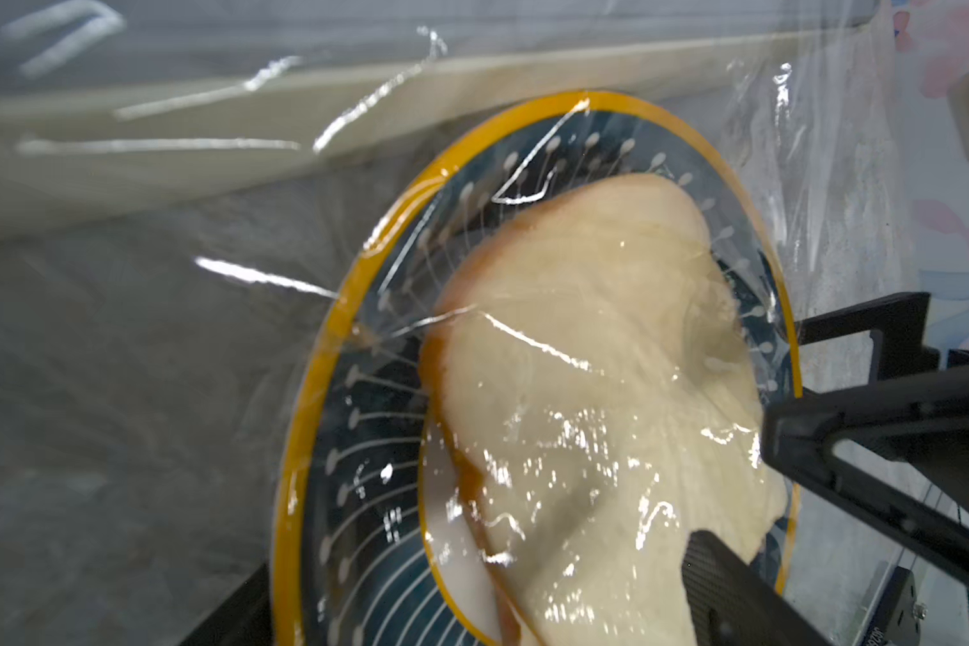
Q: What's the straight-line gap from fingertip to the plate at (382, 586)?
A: About 27mm.
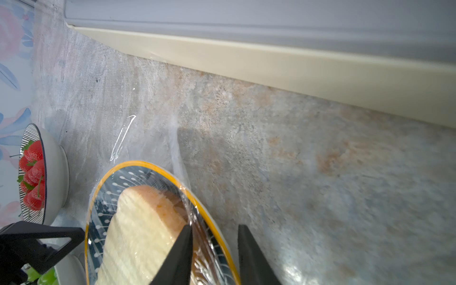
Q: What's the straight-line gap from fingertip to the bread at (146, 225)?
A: About 57mm.
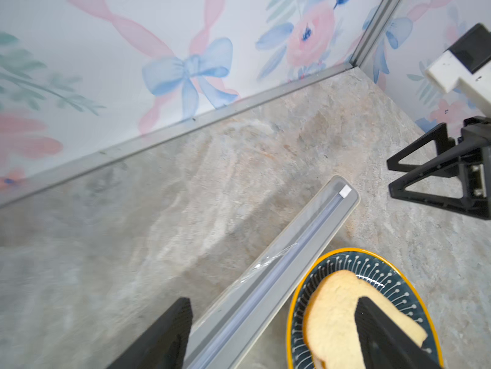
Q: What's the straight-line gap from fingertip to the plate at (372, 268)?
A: About 257mm.
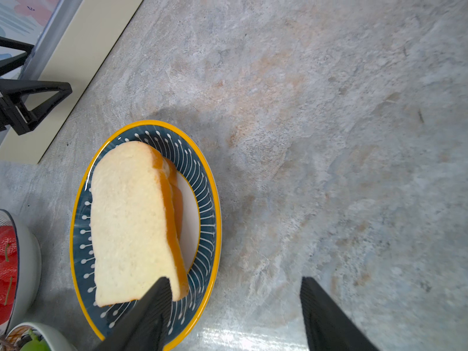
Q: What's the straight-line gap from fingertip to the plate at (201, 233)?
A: About 94mm.
